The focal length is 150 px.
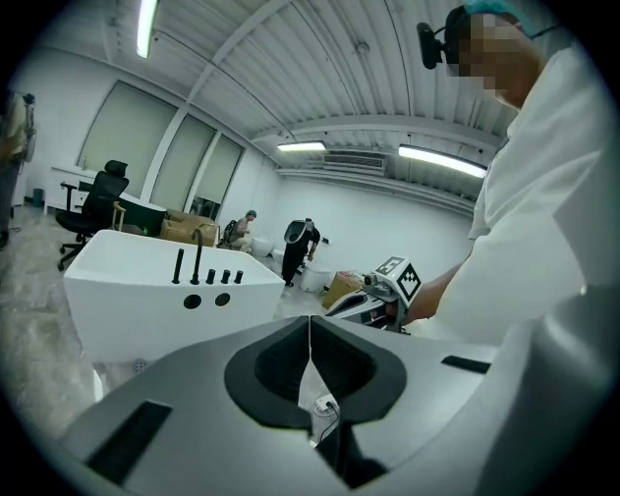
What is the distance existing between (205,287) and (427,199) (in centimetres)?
356.7

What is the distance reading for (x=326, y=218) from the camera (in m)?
3.636

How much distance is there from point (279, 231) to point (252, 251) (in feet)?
3.339

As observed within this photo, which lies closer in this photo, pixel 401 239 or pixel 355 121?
pixel 355 121

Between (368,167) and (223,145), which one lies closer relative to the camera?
(368,167)

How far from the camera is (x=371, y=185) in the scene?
120.90 inches

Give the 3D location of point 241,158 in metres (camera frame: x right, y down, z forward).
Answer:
(-1.824, -2.376, 3.378)

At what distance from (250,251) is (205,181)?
2120 millimetres

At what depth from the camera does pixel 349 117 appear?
171.3 centimetres

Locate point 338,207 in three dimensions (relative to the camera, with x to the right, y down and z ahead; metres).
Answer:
(0.696, -0.985, 3.515)

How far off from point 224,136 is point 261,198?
6.613 feet

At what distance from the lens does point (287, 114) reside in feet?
6.877

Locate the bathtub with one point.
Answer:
[171, 292]

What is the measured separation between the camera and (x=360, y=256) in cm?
312.4

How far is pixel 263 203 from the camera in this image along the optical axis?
4.365m

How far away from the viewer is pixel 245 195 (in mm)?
3838

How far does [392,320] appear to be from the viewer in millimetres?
244

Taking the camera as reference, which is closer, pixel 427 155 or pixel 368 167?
pixel 427 155

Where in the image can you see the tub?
(142, 302)
